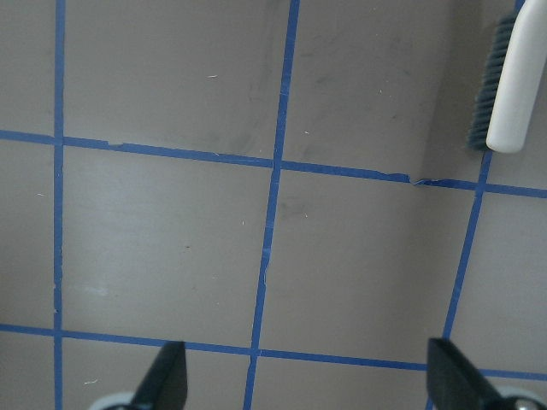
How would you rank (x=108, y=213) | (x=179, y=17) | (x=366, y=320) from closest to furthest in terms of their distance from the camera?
(x=179, y=17)
(x=108, y=213)
(x=366, y=320)

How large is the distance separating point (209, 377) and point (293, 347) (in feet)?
0.377

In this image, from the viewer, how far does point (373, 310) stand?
0.491m

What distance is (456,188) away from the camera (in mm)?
458

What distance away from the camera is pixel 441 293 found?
1.597ft

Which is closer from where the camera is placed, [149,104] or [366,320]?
[149,104]

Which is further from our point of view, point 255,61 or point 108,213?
point 108,213

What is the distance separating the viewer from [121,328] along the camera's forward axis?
49.2 centimetres

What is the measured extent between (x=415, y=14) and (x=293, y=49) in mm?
133

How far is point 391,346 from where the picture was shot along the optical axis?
0.502 m

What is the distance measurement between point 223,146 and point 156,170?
81 millimetres

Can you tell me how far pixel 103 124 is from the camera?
43.8cm

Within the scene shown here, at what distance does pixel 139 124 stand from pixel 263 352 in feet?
1.029

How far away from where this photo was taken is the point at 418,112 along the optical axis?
43.9 cm

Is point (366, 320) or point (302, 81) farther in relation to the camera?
point (366, 320)

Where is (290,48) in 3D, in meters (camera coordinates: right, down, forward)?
(0.017, -0.169, 0.423)

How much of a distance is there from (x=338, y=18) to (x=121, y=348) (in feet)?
1.523

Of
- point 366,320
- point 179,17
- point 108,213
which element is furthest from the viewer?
point 366,320

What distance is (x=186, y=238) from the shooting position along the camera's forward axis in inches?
18.42

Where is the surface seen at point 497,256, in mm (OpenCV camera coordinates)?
(269, 61, 477)

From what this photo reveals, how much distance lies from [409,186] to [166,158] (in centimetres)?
28.0

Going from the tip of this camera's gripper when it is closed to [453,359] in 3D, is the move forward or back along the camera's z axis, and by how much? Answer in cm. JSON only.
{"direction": "back", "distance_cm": 3.4}

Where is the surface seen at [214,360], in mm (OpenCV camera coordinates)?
(-76, 195, 503)

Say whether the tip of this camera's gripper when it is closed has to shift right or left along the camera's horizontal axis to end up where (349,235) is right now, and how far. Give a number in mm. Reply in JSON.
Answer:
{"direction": "right", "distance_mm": 76}

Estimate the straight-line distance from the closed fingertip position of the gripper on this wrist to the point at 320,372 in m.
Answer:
0.385

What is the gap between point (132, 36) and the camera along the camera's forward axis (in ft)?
1.375

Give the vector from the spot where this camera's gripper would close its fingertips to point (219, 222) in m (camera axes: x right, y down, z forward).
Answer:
(-0.077, -0.039, 0.304)
